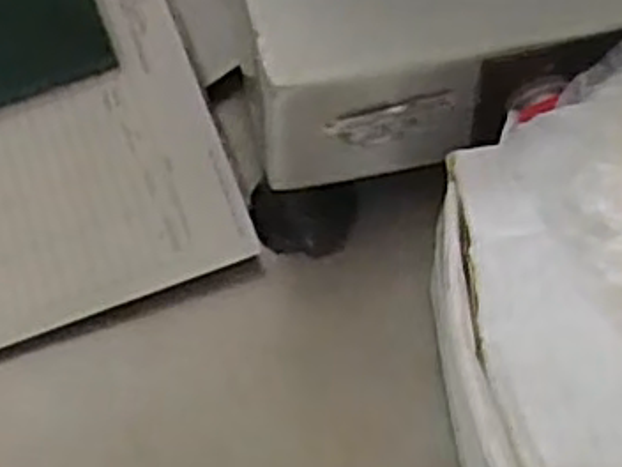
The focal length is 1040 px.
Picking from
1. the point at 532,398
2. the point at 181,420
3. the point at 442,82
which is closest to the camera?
the point at 532,398

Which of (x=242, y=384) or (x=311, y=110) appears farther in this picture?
(x=242, y=384)

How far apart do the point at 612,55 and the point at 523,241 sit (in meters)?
0.071

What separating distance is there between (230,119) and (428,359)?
157 millimetres

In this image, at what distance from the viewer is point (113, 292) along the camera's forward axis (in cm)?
43.5

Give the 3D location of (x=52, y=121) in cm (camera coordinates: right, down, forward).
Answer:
(-11.5, -5.0, 47.5)

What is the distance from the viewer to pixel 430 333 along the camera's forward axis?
0.430 m

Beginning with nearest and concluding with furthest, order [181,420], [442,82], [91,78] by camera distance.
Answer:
1. [442,82]
2. [181,420]
3. [91,78]

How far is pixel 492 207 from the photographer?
1.176 ft

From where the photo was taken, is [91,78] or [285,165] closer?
[285,165]

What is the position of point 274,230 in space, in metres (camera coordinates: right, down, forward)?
(-0.015, -0.001, 0.448)

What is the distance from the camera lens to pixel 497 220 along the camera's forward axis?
1.178ft

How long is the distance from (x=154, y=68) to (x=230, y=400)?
0.524 feet

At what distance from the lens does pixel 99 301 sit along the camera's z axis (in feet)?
1.427

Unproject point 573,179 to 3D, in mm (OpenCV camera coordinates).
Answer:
(82, -17, 319)

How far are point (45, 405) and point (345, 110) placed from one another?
0.569 ft

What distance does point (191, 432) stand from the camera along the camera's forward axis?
424mm

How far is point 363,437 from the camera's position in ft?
1.370

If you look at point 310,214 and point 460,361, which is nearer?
point 460,361

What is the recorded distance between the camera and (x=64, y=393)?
432 mm

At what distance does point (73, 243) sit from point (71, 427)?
0.078 meters

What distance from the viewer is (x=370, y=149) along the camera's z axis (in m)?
0.405

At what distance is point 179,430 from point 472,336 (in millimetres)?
140
